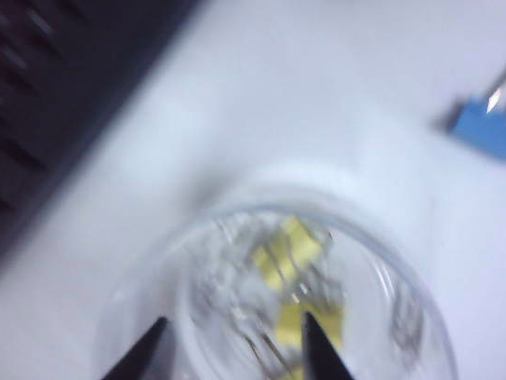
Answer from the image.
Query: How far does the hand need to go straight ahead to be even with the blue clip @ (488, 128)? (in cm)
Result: 7.8 centimetres
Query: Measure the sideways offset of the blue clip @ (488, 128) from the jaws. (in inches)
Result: right 3.4 inches
